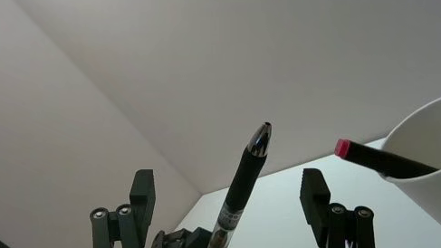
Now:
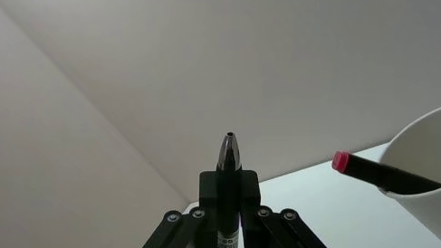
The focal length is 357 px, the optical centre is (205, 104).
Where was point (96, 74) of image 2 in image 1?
[111, 68]
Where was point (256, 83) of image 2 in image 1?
[267, 75]
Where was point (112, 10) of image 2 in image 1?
[126, 5]
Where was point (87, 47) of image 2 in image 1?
[102, 41]
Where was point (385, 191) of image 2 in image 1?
[384, 176]
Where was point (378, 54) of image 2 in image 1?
[387, 46]
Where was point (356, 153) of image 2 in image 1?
[365, 143]
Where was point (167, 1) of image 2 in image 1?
out of view
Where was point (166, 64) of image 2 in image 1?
[178, 58]
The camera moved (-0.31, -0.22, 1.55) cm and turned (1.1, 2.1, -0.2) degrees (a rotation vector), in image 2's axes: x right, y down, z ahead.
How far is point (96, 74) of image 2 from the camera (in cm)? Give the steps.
Same point in image 1: (111, 68)
Lens distortion: small
Corrected for the turn = (111, 68) rotated by (-1.1, -2.1, 0.2) degrees = (97, 74)
Shift in x = 97 - 96 = 1 px, too small to triangulate
Estimated depth: about 87.7 cm
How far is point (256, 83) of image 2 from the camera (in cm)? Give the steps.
Same point in image 1: (267, 75)
Lens distortion: small
Corrected for the turn = (267, 75) rotated by (-1.1, -2.1, 0.2) degrees = (254, 82)
Shift in x = 254 - 256 = -2 px, too small to triangulate
Estimated depth: about 58.2 cm
